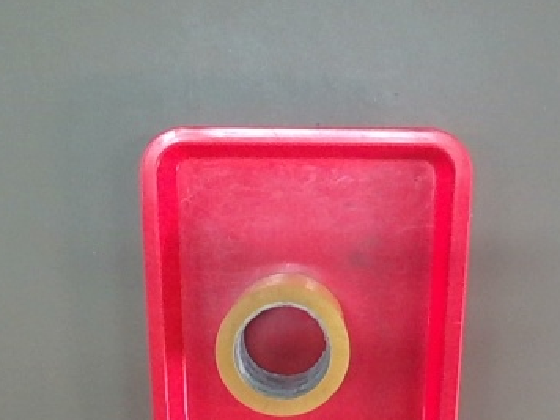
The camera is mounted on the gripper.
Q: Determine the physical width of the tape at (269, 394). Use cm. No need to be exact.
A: It measures about 11 cm.
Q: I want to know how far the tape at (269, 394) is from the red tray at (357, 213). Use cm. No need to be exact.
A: About 17 cm apart.
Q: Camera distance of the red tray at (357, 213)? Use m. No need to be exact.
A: 0.52 m.
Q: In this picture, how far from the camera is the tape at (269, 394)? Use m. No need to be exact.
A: I'd estimate 0.51 m.
